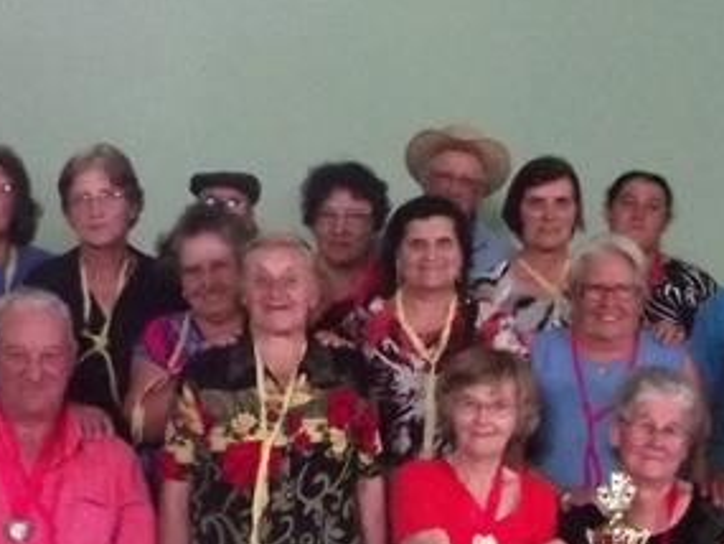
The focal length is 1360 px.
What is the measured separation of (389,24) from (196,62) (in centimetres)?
69

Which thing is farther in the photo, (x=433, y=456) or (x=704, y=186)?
(x=704, y=186)

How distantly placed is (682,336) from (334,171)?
3.17 ft

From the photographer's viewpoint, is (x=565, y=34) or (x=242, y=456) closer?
(x=242, y=456)

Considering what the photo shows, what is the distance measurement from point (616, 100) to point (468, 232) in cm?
180

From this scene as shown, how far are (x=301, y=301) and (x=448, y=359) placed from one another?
41cm

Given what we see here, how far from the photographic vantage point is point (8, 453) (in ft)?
8.68

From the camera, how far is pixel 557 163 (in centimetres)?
363

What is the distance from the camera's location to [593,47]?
4.97 meters

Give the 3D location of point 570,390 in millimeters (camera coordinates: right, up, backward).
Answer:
(464, -269, -3117)

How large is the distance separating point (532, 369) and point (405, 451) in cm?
34

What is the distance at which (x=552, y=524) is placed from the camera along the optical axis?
2.77m

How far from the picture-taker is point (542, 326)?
344cm

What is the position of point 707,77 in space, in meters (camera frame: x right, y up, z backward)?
(1.18, 0.66, -4.99)

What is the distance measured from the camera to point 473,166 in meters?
3.89

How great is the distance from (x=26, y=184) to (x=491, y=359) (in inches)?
55.5

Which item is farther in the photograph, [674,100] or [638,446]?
[674,100]

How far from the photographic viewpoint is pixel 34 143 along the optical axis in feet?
16.0

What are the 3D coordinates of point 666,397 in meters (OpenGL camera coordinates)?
(0.60, -0.25, -2.75)

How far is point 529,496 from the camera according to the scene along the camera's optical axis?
2759 mm

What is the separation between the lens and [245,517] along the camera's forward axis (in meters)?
2.67
